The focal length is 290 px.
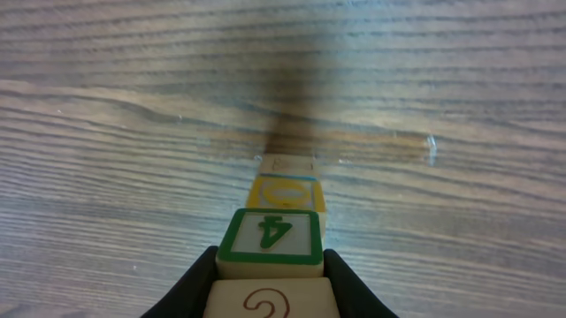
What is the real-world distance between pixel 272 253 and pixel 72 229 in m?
0.173

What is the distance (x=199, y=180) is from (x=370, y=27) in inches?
4.85

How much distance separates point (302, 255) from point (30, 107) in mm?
180

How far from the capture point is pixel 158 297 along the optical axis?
0.201m

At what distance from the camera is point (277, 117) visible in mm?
154

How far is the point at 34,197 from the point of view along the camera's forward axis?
18.2cm

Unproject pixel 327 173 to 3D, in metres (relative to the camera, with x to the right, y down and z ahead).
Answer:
(0.027, 0.009, 0.162)

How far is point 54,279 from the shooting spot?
0.663 ft

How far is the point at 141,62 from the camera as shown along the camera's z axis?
5.92 inches

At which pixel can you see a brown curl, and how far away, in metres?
[269, 299], 0.070 metres

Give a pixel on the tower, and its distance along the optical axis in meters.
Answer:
[285,192], 0.128 meters

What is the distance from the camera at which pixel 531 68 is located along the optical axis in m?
0.138

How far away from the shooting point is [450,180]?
0.158 m

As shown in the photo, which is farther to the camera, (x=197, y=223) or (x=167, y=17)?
(x=197, y=223)

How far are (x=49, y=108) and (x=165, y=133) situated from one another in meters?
0.069

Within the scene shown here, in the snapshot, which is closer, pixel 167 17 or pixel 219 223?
pixel 167 17

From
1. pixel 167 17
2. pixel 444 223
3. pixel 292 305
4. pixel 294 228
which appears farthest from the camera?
pixel 444 223

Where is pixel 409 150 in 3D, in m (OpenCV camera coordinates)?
(0.069, -0.004, 0.155)

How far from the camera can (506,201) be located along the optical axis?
0.159 meters
